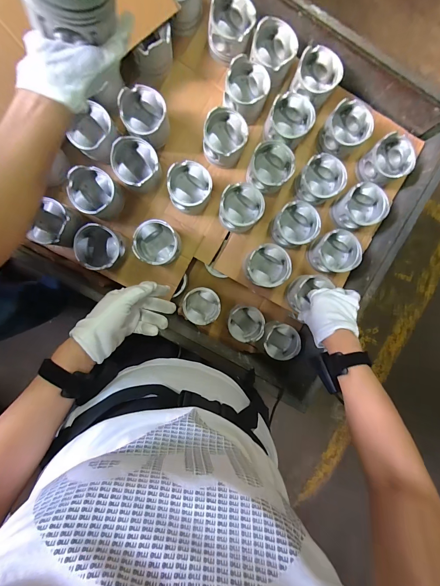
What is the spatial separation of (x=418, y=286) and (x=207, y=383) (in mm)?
1314

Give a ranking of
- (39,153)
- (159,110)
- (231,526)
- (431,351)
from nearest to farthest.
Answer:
(231,526) < (39,153) < (159,110) < (431,351)

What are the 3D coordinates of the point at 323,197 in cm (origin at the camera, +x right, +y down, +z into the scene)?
(22.3, -20.5, 60.0)

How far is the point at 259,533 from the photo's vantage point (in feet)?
0.625

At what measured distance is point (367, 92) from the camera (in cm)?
63.9

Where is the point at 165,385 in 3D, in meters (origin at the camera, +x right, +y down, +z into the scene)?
(-0.073, 0.125, 0.377)

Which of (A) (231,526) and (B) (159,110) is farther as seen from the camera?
(B) (159,110)

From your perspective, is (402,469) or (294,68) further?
(294,68)

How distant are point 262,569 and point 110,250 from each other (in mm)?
548

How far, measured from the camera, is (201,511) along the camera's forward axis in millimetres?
197

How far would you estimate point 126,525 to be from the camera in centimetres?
18.2

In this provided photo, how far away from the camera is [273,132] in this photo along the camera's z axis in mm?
598

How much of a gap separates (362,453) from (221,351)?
351 millimetres

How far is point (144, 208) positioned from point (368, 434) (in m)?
0.612

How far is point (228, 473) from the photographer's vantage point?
0.759 ft

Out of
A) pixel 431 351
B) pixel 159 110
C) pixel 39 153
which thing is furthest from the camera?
pixel 431 351

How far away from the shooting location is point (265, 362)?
0.766 m

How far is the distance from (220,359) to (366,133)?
0.579 m

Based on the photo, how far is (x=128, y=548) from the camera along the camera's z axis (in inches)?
6.76

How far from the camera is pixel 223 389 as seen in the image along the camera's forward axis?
41.3cm

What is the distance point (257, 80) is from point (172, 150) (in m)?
0.227

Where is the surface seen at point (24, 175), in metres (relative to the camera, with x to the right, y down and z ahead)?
(-0.213, -0.128, 0.303)

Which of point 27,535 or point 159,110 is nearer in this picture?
point 27,535
